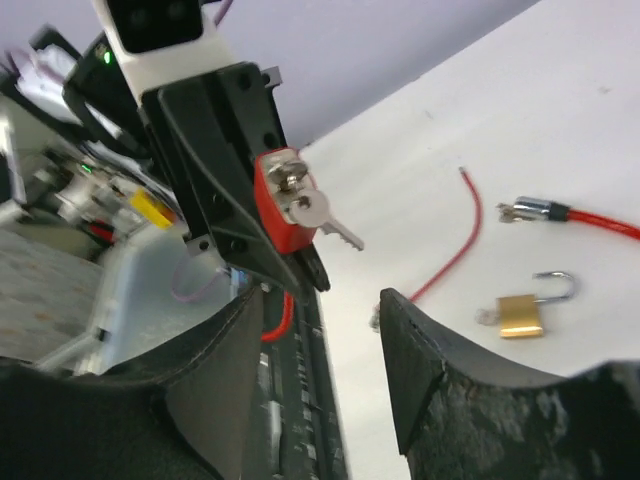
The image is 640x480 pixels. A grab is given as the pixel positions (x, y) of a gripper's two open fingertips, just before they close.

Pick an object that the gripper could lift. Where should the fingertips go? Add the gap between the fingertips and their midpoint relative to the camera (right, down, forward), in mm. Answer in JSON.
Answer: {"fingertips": [[491, 321], [551, 317]], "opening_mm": 62, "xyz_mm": [221, 84, 437]}

